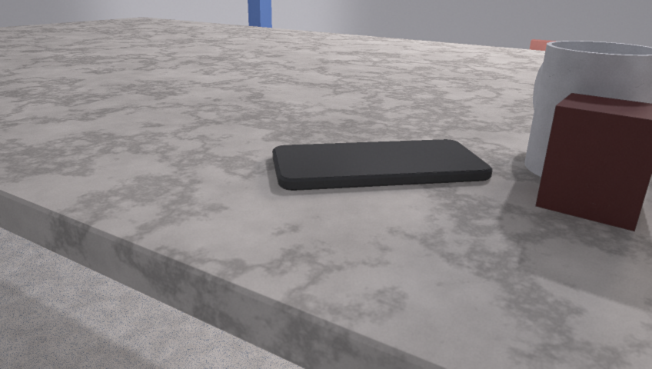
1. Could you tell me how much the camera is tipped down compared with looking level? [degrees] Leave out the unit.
23
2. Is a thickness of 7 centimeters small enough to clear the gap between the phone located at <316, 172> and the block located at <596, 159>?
no
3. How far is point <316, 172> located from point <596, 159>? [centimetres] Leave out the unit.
16
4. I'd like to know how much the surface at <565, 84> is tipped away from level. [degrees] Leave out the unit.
90
